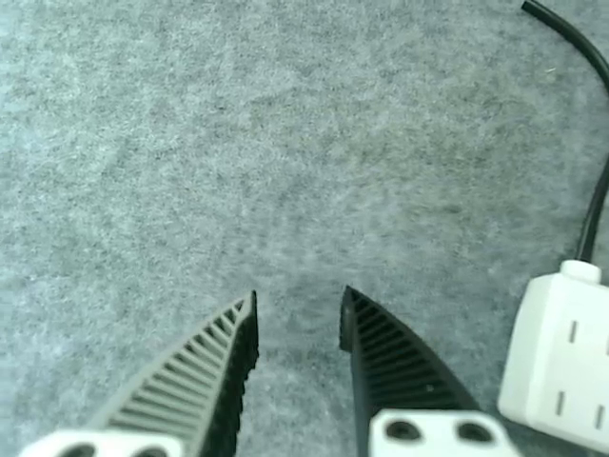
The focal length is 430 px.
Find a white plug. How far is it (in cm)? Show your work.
Position in the image: (555, 387)
Opposite edges: (553, 274), (553, 435)
Span in pixels = 435 − 274 = 161 px
Real span ≈ 4.8 cm
Depth = focal length × real span ÷ span in pixels = 430 × 4.8 ÷ 161 = 12.8 cm
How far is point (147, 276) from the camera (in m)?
0.162
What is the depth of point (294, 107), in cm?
17.7
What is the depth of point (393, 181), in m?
0.166
